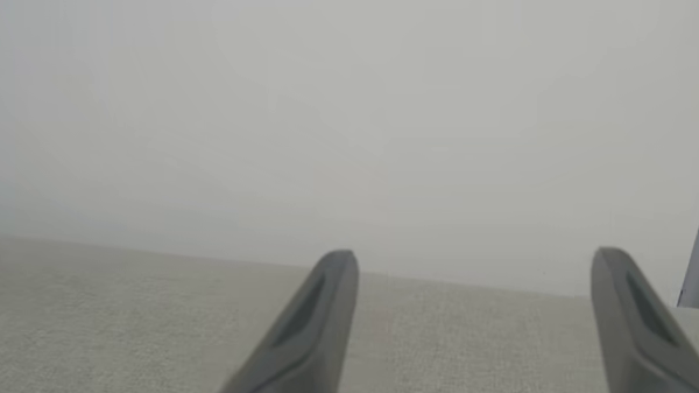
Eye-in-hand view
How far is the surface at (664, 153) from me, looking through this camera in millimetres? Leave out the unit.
535
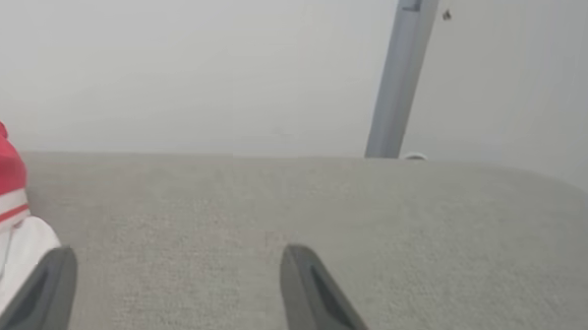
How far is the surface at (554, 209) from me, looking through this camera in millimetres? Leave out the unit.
427
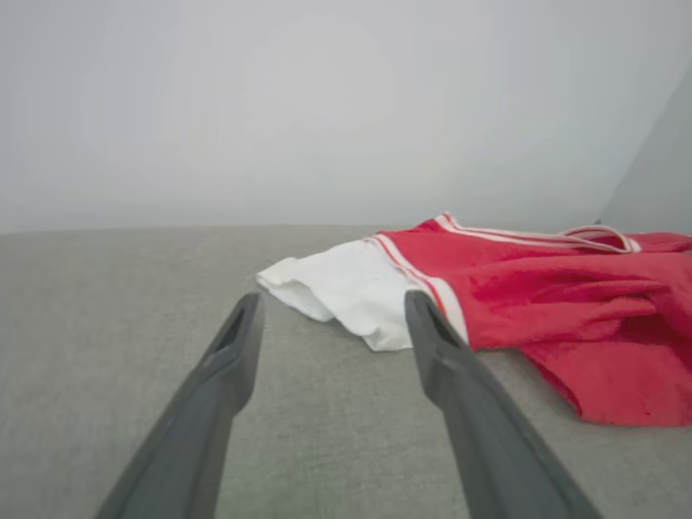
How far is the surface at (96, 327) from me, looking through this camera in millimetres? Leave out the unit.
224
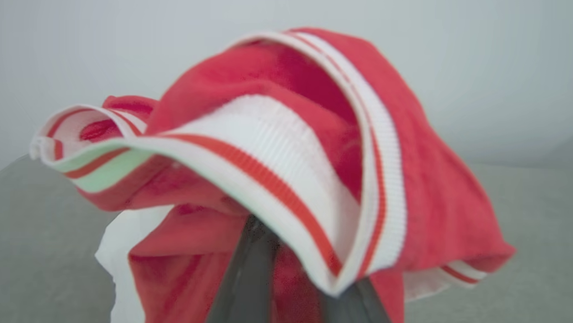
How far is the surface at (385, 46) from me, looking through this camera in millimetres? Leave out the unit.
358
